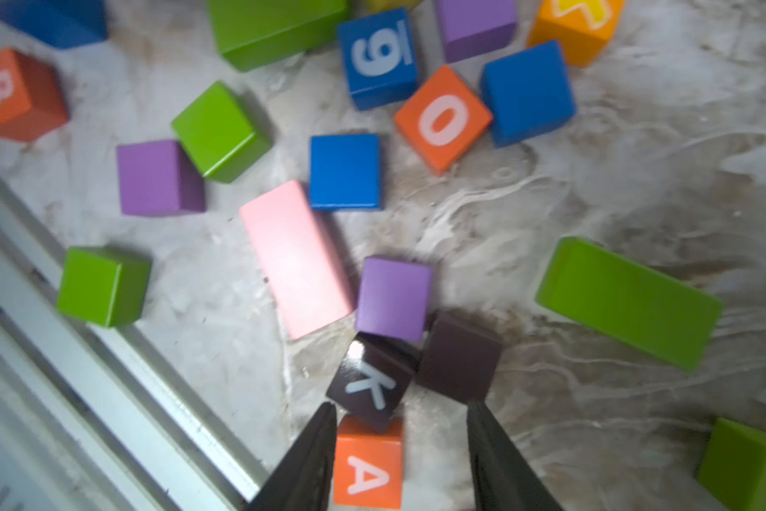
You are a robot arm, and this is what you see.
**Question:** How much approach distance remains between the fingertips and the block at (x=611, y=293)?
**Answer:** Something like 31 mm.

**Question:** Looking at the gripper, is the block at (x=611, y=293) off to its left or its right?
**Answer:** Right.

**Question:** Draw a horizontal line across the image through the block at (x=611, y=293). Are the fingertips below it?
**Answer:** Yes.

